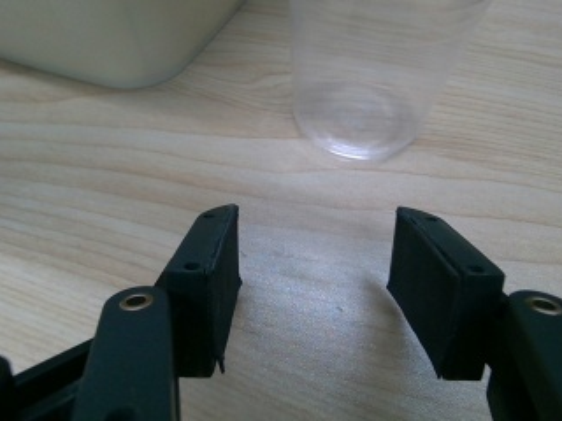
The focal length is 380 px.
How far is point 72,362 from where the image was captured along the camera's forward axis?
0.206ft

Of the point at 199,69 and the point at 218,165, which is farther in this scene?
the point at 199,69

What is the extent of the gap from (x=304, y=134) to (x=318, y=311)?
6.9 cm

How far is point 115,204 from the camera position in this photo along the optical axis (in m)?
0.130

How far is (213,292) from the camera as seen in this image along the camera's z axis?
7.0 cm

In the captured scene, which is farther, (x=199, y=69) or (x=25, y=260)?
(x=199, y=69)

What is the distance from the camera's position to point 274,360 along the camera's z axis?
0.103 meters

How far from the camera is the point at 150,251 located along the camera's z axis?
0.393 ft

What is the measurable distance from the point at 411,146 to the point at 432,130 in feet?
0.042

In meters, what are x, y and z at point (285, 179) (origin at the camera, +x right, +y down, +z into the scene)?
(0.002, -0.011, 0.136)

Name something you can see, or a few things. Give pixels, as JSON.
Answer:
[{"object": "clear cup", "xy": [378, 79]}]

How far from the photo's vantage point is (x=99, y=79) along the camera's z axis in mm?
158

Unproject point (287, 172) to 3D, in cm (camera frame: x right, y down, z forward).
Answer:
(0.2, -1.4, 13.7)

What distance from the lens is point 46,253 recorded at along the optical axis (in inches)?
4.70

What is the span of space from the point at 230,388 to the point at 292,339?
2.0 centimetres

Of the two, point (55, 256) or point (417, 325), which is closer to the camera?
point (417, 325)

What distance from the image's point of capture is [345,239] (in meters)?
0.123

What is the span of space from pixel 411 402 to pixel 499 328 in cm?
4.3
